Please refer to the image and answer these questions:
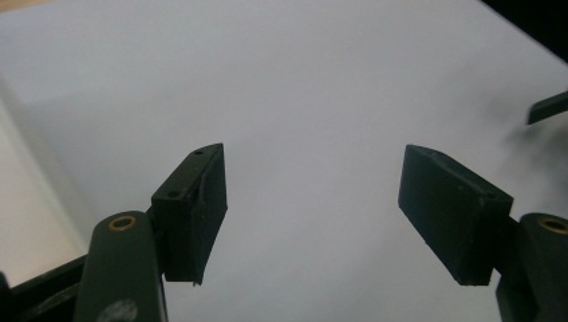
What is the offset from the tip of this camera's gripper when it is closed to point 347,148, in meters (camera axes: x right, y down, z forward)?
(0.048, -0.014, 0.154)

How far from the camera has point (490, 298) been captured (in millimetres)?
228

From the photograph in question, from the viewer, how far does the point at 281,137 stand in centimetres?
25.7

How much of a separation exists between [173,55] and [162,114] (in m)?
0.07

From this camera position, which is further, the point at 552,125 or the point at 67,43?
the point at 552,125

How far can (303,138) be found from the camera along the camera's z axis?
0.26 m

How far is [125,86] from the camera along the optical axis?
0.819ft

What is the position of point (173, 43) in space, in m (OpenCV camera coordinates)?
(-0.108, -0.114, 0.281)

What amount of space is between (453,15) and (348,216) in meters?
0.36

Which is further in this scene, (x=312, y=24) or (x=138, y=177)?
(x=312, y=24)

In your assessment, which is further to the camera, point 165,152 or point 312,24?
point 312,24

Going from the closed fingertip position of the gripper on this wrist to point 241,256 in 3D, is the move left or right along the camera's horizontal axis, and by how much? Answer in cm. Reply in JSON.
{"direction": "left", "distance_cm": 4.0}

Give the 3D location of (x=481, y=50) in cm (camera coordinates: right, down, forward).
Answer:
(26.2, -14.7, 38.3)

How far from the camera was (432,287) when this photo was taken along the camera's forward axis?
222 mm

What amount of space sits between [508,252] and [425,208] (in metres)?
0.03

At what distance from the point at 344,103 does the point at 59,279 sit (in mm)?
266

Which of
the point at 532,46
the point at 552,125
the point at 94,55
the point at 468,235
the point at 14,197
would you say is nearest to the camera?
the point at 468,235

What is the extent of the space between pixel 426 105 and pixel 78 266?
1.090ft

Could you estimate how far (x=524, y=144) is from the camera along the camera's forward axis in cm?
31.9

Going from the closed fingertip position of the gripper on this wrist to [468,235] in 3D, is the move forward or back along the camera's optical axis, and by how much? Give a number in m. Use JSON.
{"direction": "back", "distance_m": 0.038}

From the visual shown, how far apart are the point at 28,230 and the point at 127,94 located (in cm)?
12.2

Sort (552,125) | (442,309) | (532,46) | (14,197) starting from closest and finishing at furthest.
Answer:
(14,197), (442,309), (552,125), (532,46)

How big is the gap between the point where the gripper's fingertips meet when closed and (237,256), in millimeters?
120

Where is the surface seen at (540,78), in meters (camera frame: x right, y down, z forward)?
(0.339, -0.109, 0.381)

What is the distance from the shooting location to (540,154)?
317 mm

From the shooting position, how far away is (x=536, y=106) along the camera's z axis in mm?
295

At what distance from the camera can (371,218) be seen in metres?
0.24
